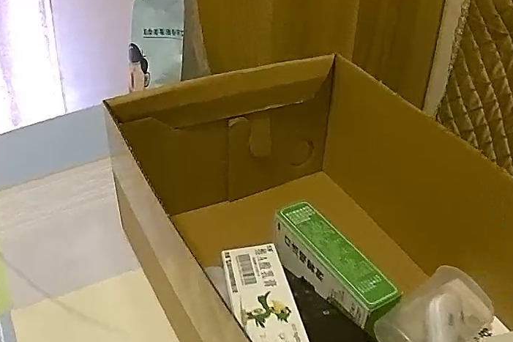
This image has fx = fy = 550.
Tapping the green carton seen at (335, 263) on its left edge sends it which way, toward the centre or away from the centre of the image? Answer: away from the centre
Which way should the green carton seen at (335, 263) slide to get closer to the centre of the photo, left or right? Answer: left
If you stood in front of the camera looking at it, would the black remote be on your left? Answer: yes
